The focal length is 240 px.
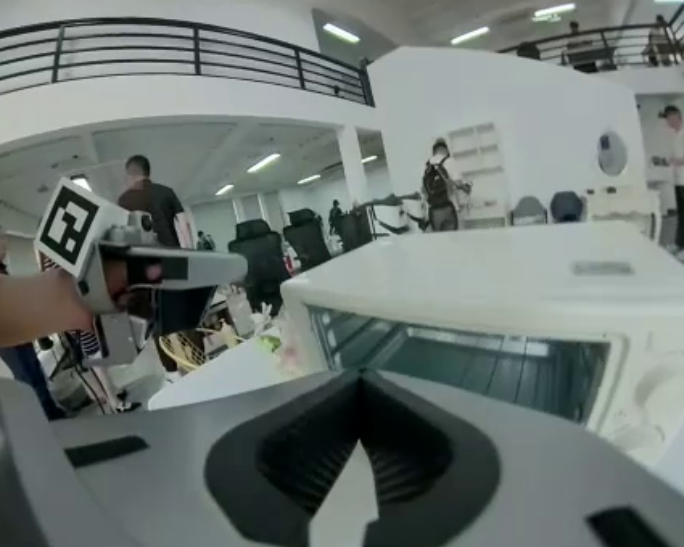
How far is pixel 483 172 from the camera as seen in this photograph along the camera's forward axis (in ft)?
9.875

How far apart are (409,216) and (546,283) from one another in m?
3.495

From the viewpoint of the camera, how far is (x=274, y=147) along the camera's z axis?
4.262 metres

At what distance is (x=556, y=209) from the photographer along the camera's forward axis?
243.7 cm

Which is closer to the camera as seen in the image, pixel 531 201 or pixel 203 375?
pixel 203 375

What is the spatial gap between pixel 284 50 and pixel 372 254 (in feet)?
13.366

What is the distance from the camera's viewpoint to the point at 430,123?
3.251 metres

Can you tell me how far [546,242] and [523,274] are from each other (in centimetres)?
9.6

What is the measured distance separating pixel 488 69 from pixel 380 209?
2.614 meters

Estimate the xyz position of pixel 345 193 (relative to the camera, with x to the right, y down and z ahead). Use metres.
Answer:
(0.084, -2.471, 7.273)

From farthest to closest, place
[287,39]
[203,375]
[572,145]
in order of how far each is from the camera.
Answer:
[287,39], [572,145], [203,375]

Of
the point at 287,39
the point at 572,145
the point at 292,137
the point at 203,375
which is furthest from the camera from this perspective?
the point at 292,137

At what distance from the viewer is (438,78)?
2.872 meters

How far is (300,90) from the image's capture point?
2.752 m

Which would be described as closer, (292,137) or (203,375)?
(203,375)

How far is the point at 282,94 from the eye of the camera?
259.0cm

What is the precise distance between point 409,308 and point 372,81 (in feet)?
16.531

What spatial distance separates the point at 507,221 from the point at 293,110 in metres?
3.211

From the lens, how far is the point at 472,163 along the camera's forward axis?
304.6cm

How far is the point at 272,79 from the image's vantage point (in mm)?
2756

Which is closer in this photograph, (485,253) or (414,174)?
(485,253)

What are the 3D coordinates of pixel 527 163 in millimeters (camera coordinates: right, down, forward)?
(2508, -1474, 2572)

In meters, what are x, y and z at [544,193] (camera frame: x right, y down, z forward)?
(2.754, -1.051, 2.567)
